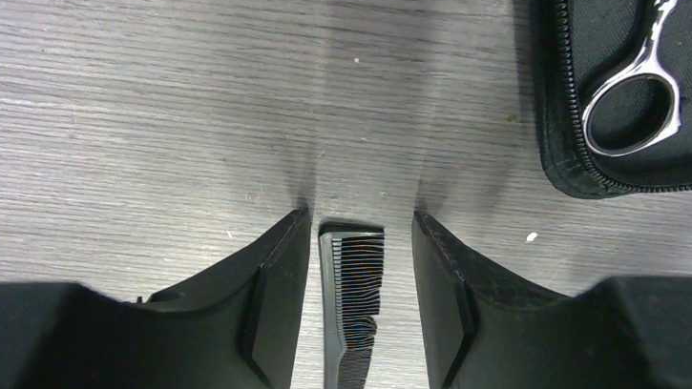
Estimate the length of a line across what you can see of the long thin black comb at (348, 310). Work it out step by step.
Real size ~ 2.4 cm
Endpoints: (324, 310), (378, 310)
Size in the image = 378 - 324 = 54 px
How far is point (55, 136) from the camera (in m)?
0.13
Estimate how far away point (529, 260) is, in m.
0.16
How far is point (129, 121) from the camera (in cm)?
12.5
